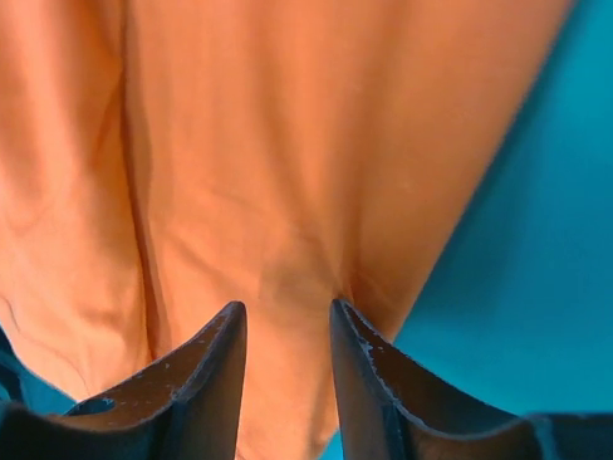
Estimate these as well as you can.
Would you say pixel <168, 378> sits under 20 cm away from the camera? Yes or no? yes
Could you figure out which of pixel <430, 339> and pixel <233, 295> is farther away? pixel <233, 295>
I'd like the distance from the camera to pixel <372, 123>. (in cm) Just the number. 11.9
What's the length of the vector from pixel <99, 133> to the orange cloth at <241, 151> in cm? Just the number. 5.2
Would you say the orange cloth at <241, 151> or pixel <170, 417> is farther from the camera? orange cloth at <241, 151>
Tell me if pixel <177, 157> is beyond 6.2 cm from the camera. Yes or no? yes
